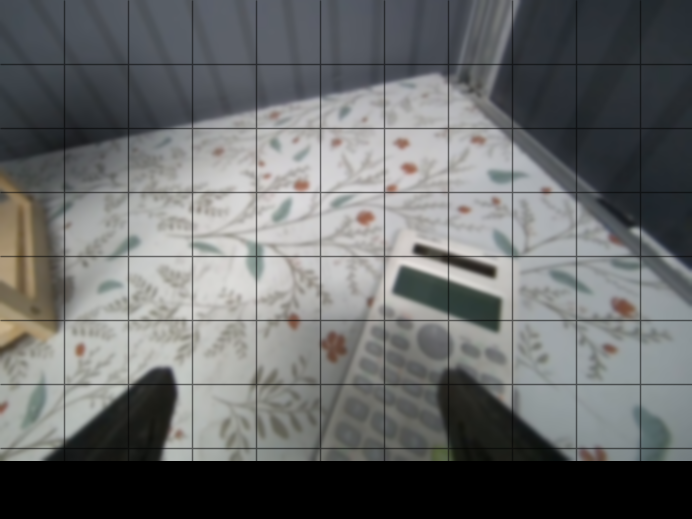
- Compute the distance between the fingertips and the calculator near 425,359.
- Something like 9.3 centimeters.
